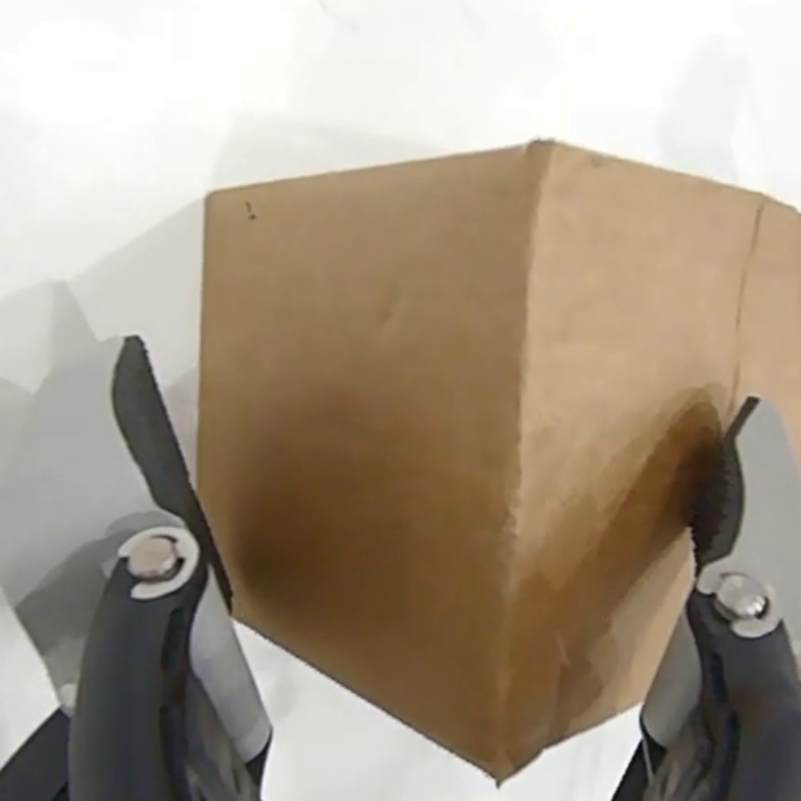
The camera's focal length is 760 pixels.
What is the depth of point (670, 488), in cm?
11.8
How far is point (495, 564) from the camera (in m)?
0.10
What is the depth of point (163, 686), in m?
0.08
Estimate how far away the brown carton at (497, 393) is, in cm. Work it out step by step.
Physical span ~ 8.2 cm
Edges: (437, 743), (541, 141)
Span in pixels = sqrt((541 - 437)**2 + (743 - 141)**2) = 611 px
Distance from the camera = focal length * physical span / span in pixels = 760 * 8.2 / 611 = 10.2 cm
